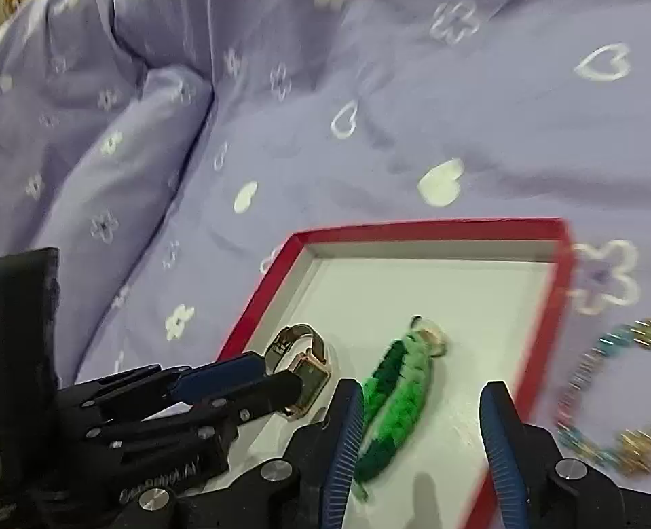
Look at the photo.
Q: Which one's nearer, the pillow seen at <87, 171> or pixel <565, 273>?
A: Pixel <565, 273>
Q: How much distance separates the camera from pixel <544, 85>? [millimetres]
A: 235mm
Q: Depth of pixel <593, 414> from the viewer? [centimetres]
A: 13.1cm
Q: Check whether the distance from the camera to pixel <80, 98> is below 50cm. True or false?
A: False
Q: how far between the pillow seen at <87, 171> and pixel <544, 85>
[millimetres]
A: 649mm
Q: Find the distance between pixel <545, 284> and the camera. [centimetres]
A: 18.3cm
